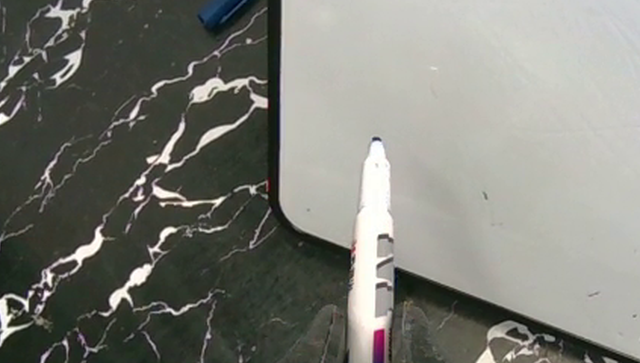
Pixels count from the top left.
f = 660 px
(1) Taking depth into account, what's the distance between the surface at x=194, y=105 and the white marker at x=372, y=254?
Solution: about 260 mm
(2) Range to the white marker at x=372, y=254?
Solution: about 149 mm
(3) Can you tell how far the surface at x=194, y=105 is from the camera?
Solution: about 389 mm
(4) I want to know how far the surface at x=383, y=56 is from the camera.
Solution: about 255 mm
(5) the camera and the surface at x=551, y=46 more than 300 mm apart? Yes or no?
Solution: no
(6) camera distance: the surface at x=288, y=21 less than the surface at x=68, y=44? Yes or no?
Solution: yes
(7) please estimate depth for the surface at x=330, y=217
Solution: about 301 mm
